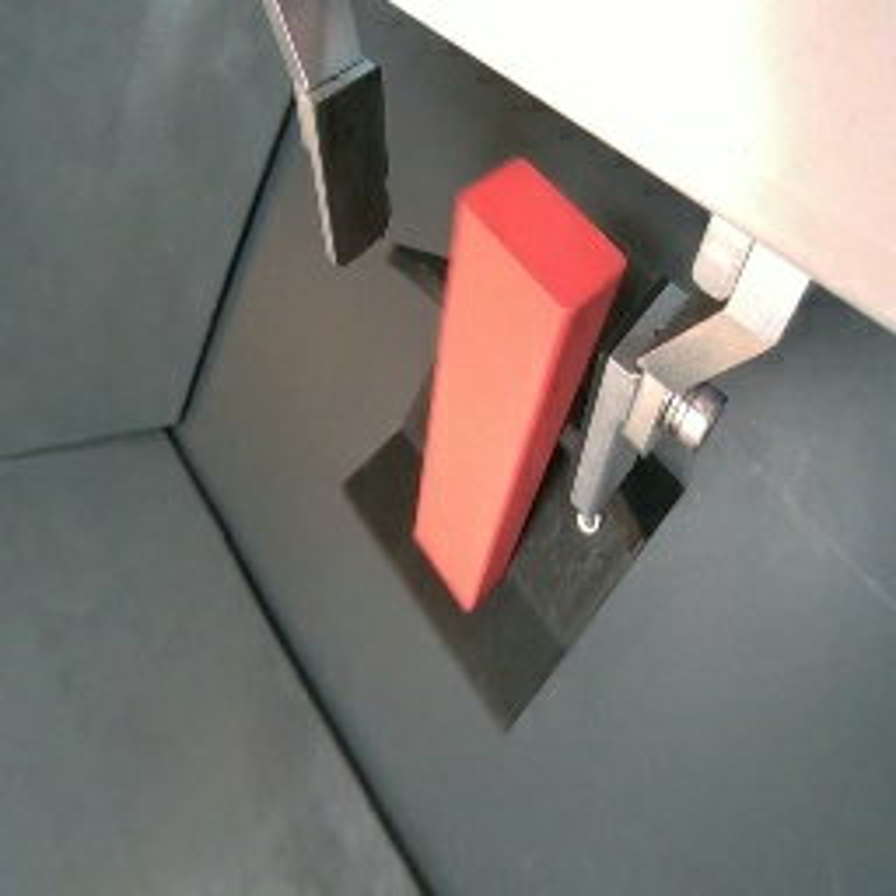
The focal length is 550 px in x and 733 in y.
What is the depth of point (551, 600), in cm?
25.6
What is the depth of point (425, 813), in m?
0.315
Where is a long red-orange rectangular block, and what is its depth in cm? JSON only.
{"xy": [530, 295], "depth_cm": 13.8}
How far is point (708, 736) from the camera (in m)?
0.229
